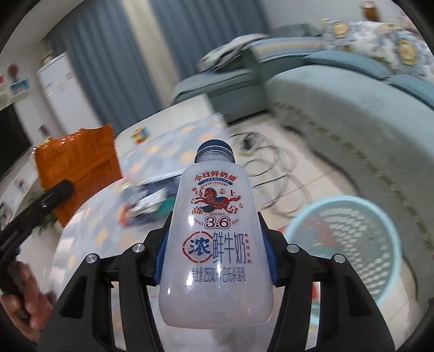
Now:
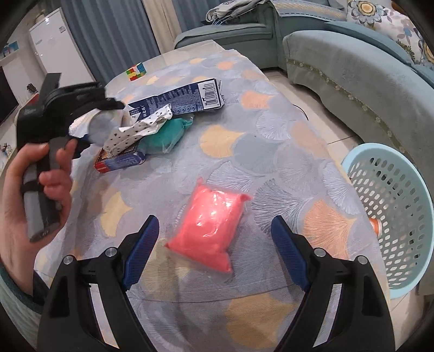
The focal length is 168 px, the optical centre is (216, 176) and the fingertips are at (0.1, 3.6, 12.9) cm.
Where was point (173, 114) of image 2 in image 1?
[169, 195]
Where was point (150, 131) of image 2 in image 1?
[153, 210]
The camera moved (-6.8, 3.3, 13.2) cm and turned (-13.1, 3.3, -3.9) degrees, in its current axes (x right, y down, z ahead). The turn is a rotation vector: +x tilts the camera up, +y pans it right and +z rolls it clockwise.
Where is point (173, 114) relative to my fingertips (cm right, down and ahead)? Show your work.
Same point in image 1: (169, 195)
Lens distortion: too large to triangulate
Depth ≈ 20.4 cm
Right of the camera ≈ -5.6 cm
Down from the camera ≈ -8.1 cm
Offset = (right, down, depth) - fingertips = (-5.6, -8.1, 20.4) - (0.1, 3.6, 12.9) = (-5.7, -11.7, 7.5) cm
Between the fingers? no
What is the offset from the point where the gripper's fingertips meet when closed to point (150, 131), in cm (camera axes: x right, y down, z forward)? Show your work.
Same point in image 1: (153, 210)
Lens distortion: too large to triangulate
Depth ≈ 15.9 cm
Right of the camera ≈ -6.8 cm
Down from the camera ≈ -4.6 cm
Offset = (right, down, depth) - fingertips = (-6.8, -4.6, 15.9) - (0.1, 3.6, 12.9) = (-6.9, -8.2, 3.0) cm
Between the fingers? no
